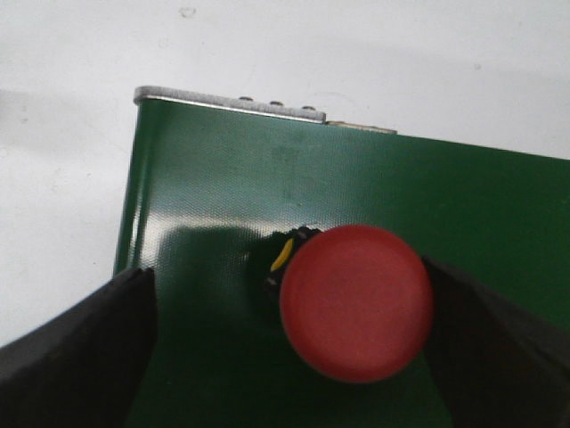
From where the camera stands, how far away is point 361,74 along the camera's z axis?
26.5cm

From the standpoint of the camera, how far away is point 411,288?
108 mm

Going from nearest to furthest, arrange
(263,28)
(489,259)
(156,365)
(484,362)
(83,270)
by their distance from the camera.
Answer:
(484,362), (156,365), (489,259), (83,270), (263,28)

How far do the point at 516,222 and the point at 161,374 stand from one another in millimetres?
162

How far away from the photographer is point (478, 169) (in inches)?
7.66

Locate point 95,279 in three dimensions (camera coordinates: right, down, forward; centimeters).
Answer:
(-10.1, 4.5, 23.4)

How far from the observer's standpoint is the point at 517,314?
0.084 m

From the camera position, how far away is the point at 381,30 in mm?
271

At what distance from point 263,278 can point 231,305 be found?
0.054ft

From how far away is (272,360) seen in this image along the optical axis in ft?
0.574

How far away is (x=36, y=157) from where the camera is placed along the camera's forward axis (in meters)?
0.237

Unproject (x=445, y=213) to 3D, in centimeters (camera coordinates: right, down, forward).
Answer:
(7.0, 0.8, 19.1)

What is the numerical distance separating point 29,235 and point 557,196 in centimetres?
26.0

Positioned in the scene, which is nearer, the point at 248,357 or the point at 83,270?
the point at 248,357

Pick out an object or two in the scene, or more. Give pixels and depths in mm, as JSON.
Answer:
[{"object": "round red-capped push button", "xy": [356, 302], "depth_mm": 109}, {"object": "green conveyor belt", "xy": [445, 197], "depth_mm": 192}]

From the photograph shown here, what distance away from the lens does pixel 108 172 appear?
24.1cm

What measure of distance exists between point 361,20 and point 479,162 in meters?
0.126

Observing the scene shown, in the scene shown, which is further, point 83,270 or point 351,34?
point 351,34
